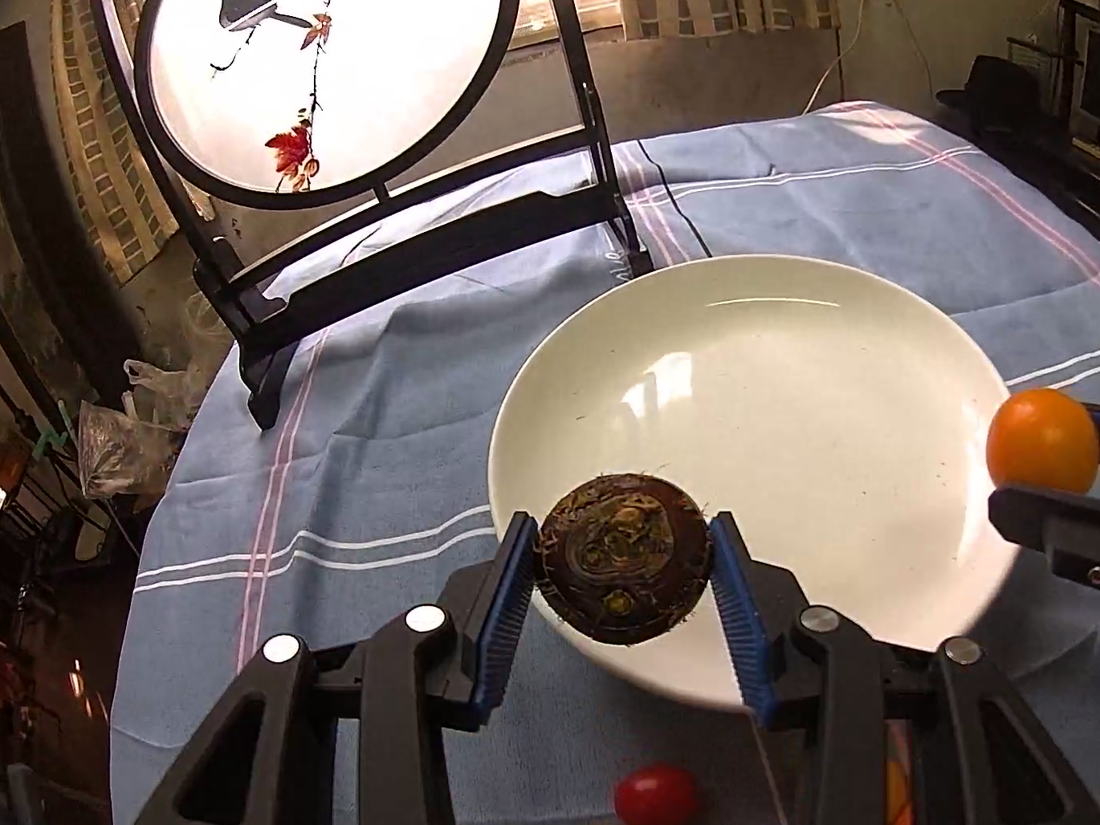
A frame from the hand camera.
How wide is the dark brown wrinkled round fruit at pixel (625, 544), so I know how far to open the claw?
38 mm.

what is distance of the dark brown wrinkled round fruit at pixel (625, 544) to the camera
104 mm.

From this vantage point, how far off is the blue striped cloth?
240 mm.

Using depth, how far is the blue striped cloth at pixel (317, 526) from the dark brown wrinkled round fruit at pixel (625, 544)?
227 mm.

